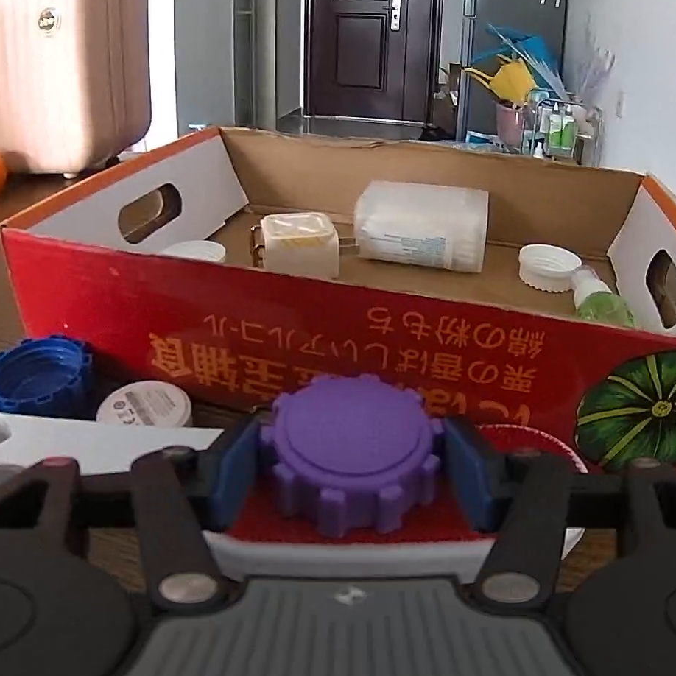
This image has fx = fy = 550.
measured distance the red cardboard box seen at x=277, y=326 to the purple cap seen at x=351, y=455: 7.3 centimetres
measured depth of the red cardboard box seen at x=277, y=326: 19.1 centimetres
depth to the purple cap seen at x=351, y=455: 12.8 centimetres
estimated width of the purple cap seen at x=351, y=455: 4.3 centimetres
